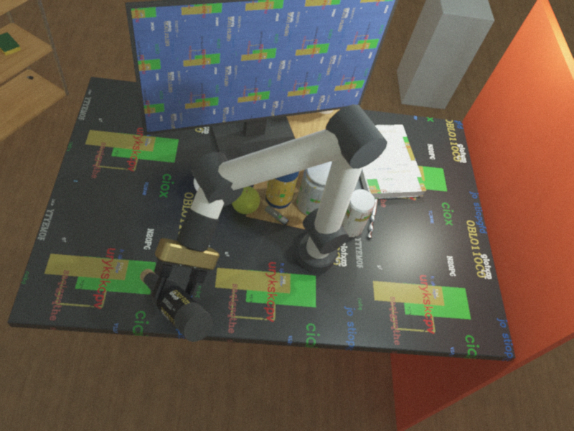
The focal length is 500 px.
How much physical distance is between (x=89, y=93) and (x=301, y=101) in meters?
0.597

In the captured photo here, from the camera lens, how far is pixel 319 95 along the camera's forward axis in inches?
51.78

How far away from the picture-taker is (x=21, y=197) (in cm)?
217.3

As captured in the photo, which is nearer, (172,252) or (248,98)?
(172,252)

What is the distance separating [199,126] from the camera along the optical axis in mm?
1277

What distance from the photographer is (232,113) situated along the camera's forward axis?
4.181 ft

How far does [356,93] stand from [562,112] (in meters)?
0.499

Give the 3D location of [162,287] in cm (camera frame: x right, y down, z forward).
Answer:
(-24.1, 13.9, 97.4)

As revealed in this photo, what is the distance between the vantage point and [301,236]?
1.248m

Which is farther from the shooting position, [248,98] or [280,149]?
[248,98]

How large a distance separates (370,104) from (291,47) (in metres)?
1.722

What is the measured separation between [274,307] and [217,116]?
0.497 metres

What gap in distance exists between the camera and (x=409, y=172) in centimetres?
137.8

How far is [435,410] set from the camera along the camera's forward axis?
157.3cm

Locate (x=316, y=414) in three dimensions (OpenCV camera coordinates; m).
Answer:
(0.110, 0.736, 1.861)

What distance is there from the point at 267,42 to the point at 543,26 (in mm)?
653

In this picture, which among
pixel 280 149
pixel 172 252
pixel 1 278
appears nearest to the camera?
pixel 280 149

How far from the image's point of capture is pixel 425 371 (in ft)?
5.481

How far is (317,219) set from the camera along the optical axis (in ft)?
3.513

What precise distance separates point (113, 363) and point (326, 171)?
3.897 ft

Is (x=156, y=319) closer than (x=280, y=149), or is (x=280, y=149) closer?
(x=280, y=149)

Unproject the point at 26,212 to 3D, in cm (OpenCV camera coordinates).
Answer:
(-110.5, -1.4, 214.0)

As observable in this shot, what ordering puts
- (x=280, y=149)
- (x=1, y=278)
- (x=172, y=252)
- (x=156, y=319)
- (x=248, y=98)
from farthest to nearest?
1. (x=1, y=278)
2. (x=248, y=98)
3. (x=156, y=319)
4. (x=172, y=252)
5. (x=280, y=149)
